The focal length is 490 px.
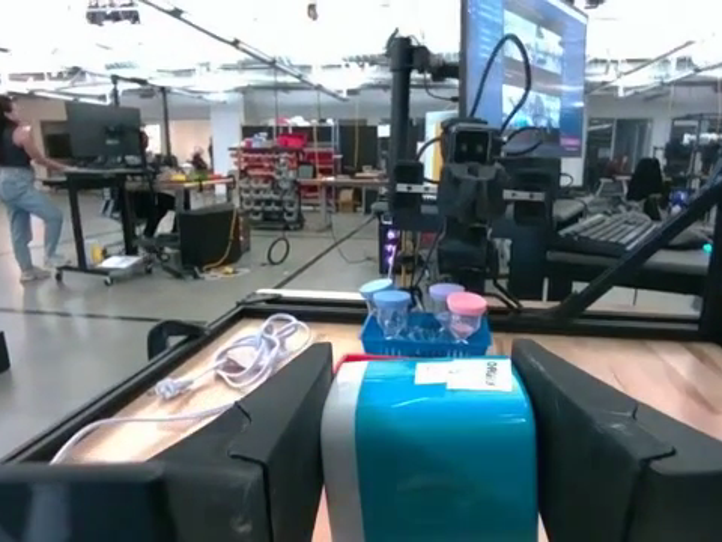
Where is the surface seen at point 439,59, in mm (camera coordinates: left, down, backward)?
(-192, -511, -1174)

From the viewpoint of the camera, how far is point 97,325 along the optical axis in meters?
3.140

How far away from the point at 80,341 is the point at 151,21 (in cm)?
353.1

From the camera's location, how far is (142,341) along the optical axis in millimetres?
2887

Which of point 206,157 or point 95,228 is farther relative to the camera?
point 206,157

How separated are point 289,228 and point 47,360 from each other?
312.0 cm

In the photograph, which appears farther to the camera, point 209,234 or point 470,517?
point 209,234

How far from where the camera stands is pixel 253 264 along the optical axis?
181.80 inches

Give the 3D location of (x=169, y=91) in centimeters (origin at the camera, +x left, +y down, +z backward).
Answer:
(199.1, -186.9, -512.6)

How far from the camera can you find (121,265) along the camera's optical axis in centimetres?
406.6

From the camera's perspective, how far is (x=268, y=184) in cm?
528.1

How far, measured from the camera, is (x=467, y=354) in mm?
543

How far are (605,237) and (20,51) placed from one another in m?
6.023

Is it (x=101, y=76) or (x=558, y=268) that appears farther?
(x=101, y=76)

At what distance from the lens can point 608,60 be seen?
14.139 ft

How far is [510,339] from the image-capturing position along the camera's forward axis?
69.6cm

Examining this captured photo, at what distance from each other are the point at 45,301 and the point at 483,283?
3.774 meters

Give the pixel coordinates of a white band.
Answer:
(342,464)
